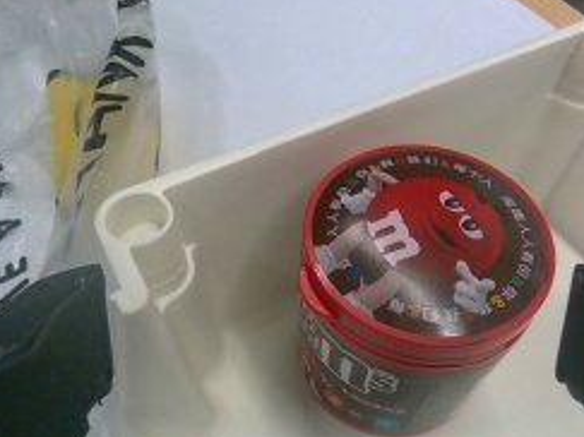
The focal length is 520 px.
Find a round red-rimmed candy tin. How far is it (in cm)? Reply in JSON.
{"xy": [431, 255], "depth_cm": 12.7}
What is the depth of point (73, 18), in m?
0.266
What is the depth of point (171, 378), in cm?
14.0
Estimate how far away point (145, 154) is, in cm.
20.6
